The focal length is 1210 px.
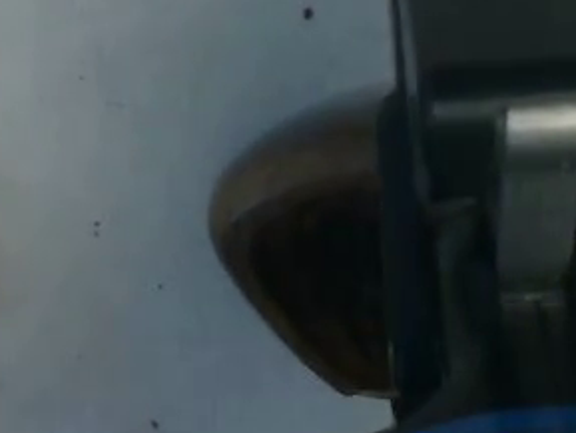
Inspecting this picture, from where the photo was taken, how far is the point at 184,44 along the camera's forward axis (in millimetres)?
271

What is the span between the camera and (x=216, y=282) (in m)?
0.32

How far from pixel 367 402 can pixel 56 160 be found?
0.398 ft

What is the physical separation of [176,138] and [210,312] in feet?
0.20

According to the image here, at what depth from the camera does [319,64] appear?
274mm

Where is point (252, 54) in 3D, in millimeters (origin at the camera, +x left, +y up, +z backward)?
(8, 36, -272)

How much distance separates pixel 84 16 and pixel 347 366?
0.11 metres

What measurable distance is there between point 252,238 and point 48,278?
69 mm

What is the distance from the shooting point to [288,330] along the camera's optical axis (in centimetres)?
30.1

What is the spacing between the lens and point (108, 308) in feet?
1.08

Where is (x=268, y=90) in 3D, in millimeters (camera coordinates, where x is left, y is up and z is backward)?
(5, 29, -279)

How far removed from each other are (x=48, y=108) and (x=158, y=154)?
0.03 meters

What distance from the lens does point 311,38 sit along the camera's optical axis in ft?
0.88

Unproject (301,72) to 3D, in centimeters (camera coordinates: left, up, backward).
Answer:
(-0.3, 3.3, -27.5)

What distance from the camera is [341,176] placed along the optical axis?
26.9cm

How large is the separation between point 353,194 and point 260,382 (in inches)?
3.79

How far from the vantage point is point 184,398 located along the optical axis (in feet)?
1.17

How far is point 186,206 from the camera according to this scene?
0.996 feet
